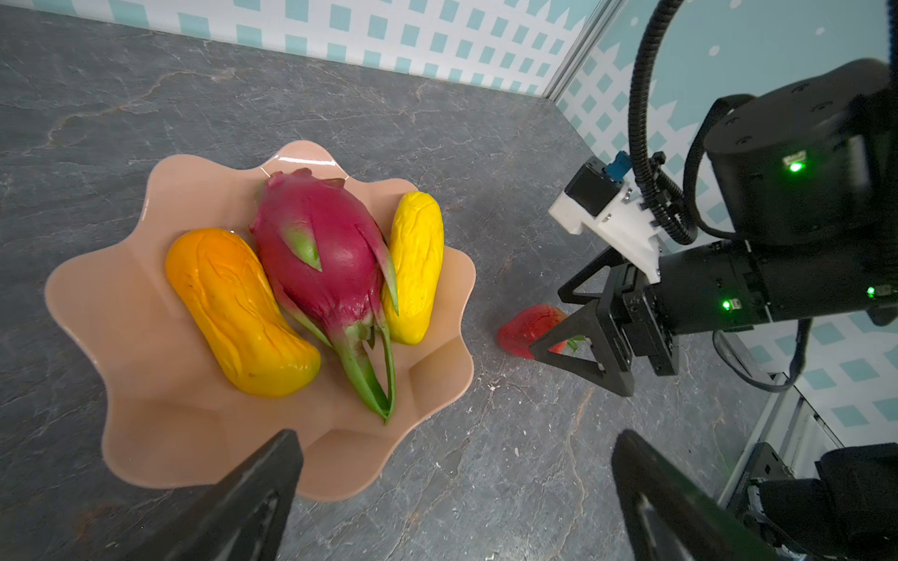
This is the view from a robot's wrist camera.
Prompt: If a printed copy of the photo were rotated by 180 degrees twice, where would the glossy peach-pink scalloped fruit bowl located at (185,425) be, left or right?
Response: left

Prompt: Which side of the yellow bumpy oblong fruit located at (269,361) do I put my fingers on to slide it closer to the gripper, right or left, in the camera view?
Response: left

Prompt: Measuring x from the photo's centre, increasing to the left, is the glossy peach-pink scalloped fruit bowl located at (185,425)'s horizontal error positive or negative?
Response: positive

